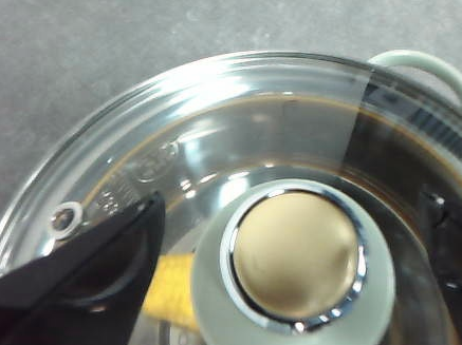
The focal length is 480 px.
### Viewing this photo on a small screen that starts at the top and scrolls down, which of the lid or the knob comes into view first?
the lid

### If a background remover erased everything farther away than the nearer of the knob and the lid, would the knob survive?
yes

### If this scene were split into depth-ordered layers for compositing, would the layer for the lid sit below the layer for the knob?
yes

